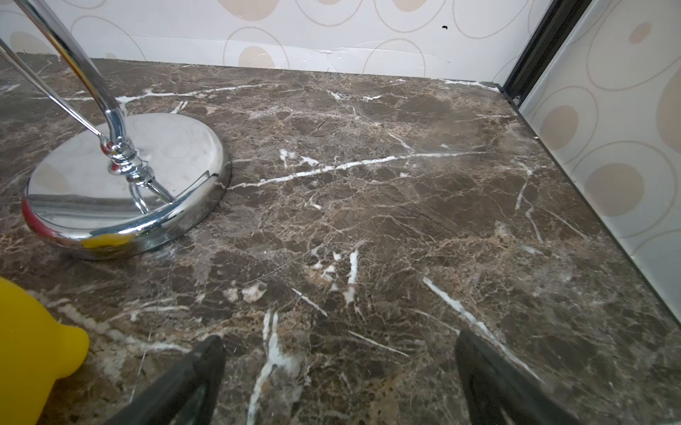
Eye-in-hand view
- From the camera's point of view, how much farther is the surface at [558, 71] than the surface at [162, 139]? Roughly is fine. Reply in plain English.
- The surface at [558, 71] sits 129 mm further back.
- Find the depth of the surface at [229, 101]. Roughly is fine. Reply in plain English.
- Estimated at 298 mm.
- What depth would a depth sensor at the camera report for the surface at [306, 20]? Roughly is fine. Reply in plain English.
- It's about 347 mm away.
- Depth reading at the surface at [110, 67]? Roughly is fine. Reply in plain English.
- Estimated at 325 mm.
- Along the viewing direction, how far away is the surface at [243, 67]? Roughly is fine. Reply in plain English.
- Close to 349 mm.
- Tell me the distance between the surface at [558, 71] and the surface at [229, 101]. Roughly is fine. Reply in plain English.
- 461 mm or so.
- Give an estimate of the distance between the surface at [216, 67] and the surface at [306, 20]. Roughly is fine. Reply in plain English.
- That's roughly 147 mm.
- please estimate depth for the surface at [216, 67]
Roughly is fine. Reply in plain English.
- Roughly 344 mm from the viewpoint.
